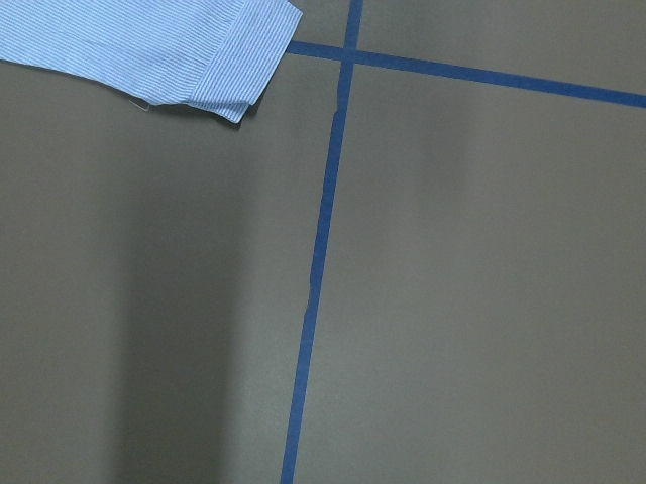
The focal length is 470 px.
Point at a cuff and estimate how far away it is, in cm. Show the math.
Location: (236, 76)
Edges: (223, 43), (272, 73)
Span in pixels = sqrt((272 - 223)^2 + (73 - 43)^2) = 57 px
Real span ≈ 4.3 cm
Depth = focal length * real span / span in pixels = 470 * 4.3 / 57 = 35.5 cm
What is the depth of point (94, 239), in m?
0.364
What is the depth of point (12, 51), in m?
0.357
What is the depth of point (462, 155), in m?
0.368
